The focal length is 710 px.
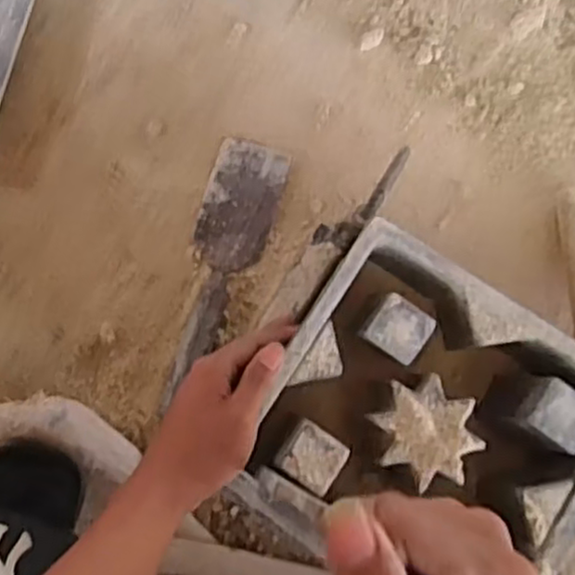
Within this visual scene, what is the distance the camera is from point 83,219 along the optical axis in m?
0.668

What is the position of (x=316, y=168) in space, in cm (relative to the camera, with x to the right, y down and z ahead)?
(2.7, -11.8, 70.0)

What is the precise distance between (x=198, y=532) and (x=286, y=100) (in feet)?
1.344

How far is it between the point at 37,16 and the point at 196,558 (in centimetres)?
54.2

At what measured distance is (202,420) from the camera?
49.1 centimetres

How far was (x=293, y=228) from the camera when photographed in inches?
27.01

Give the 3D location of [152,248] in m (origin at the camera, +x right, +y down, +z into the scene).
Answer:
(-0.130, -0.038, 0.669)

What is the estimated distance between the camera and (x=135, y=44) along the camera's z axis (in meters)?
0.698

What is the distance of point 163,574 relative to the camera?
0.628m

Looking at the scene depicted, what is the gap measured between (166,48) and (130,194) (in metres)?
0.159

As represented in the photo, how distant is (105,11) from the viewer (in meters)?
0.701

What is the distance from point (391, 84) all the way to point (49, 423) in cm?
46.2

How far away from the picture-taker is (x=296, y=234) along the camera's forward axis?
0.685 m

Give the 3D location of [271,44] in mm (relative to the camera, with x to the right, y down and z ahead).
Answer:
(-17, -251, 715)

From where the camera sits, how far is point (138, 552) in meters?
0.422

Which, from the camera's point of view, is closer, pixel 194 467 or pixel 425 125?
pixel 194 467

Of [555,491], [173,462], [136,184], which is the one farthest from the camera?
[136,184]

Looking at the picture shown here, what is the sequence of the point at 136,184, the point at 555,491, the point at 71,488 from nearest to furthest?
the point at 555,491, the point at 71,488, the point at 136,184

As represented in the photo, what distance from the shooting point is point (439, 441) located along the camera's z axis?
21.08 inches

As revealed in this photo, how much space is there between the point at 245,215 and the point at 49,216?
19.0 centimetres

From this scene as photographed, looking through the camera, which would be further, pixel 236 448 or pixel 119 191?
pixel 119 191

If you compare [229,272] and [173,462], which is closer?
[173,462]

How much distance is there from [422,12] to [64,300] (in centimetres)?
45.9
